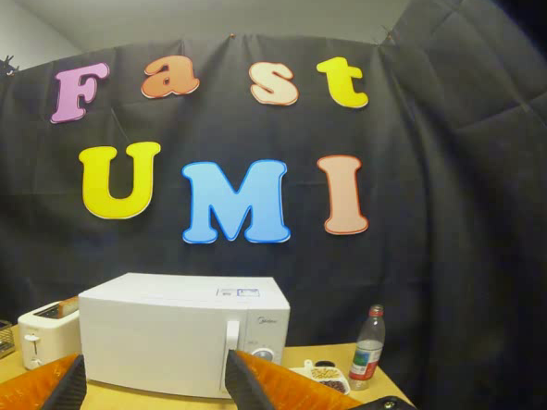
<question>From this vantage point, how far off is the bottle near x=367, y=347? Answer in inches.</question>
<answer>21.4 in</answer>
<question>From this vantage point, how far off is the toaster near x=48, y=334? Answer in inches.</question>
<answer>16.9 in</answer>
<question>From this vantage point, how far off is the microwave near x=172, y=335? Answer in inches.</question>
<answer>18.1 in</answer>
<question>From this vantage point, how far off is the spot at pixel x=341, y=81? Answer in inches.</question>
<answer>45.0 in</answer>
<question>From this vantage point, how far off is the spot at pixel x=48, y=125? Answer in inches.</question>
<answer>36.9 in</answer>
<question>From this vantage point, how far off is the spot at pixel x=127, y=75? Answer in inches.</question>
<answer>40.8 in</answer>
